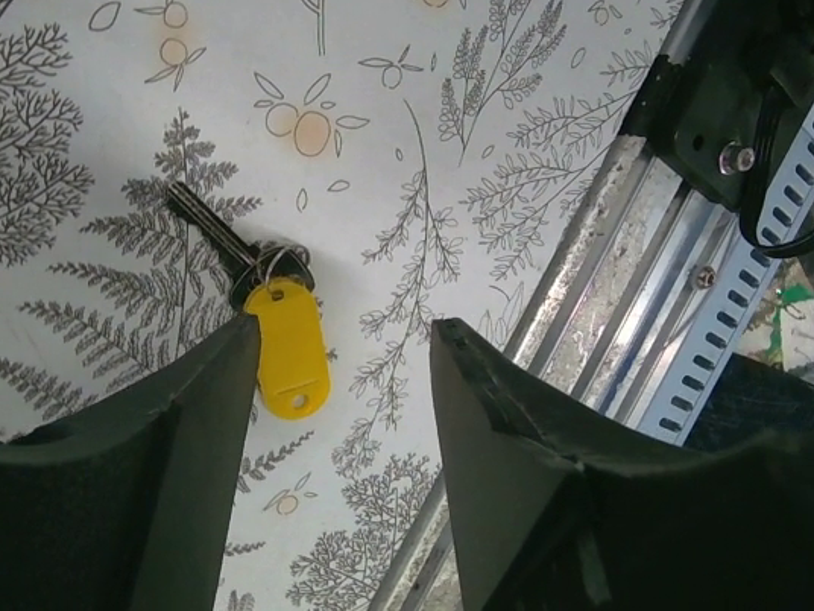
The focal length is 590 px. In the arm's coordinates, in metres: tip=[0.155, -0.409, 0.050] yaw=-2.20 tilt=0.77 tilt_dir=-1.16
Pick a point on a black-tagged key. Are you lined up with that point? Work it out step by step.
Black-tagged key: pixel (249, 265)
Spot straight below the gripper: (294, 293)
Gap right in the picture: about -0.013 m
Gap up in the picture: about 0.009 m
Picture right, in the arm's axes = (cos(yaw), sin(yaw)) = (cos(-2.20), sin(-2.20)) = (-0.589, -0.808)
Picture up, in the arm's axes = (-sin(yaw), cos(yaw)) = (0.808, -0.589)
Move = gap right * picture right + gap up * picture up = -0.013 * (-0.589, -0.808) + 0.009 * (0.808, -0.589) = (0.015, 0.005) m
New position = tip + move = (0.155, -0.409) + (0.015, 0.005) = (0.170, -0.404) m
Distance to move = sqrt(0.015^2 + 0.005^2) = 0.016 m
Lined up (within 0.02 m)? 0.016 < 0.02, so yes
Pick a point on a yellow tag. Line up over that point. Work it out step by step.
Yellow tag: pixel (293, 368)
Spot straight below the gripper: (294, 293)
Gap right in the picture: about 0.000 m
Gap up in the picture: about -0.025 m
Picture right, in the arm's axes = (cos(yaw), sin(yaw)) = (cos(-2.20), sin(-2.20)) = (-0.589, -0.808)
Picture up, in the arm's axes = (-sin(yaw), cos(yaw)) = (0.808, -0.589)
Move = gap right * picture right + gap up * picture up = 0.000 * (-0.589, -0.808) + (-0.025) * (0.808, -0.589) = (-0.020, 0.015) m
New position = tip + move = (0.155, -0.409) + (-0.020, 0.015) = (0.135, -0.394) m
Distance to move = sqrt((-0.020)^2 + 0.015^2) = 0.025 m
Lined up before the move (within 0.02 m)? 0.025 >= 0.02, so no
